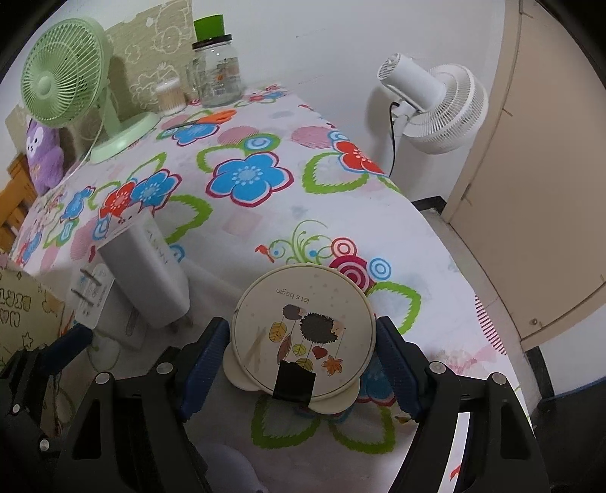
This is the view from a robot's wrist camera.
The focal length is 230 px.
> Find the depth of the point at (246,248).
0.159 m
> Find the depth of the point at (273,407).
0.104 m
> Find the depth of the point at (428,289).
0.137 m
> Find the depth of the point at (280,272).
0.128 m
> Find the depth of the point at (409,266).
0.147 m
